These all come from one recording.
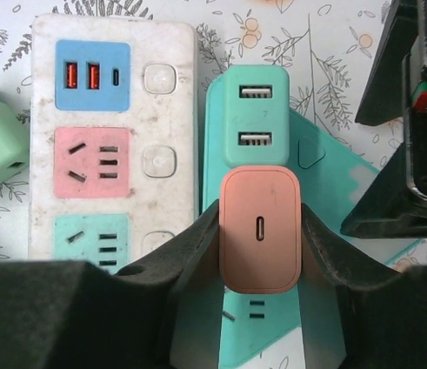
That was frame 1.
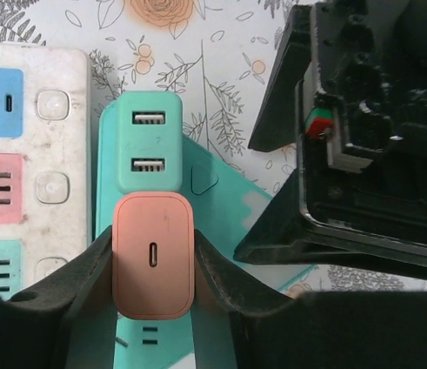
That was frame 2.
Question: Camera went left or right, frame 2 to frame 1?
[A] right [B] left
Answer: [B] left

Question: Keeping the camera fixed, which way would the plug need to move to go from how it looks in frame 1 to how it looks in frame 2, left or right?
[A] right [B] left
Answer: [B] left

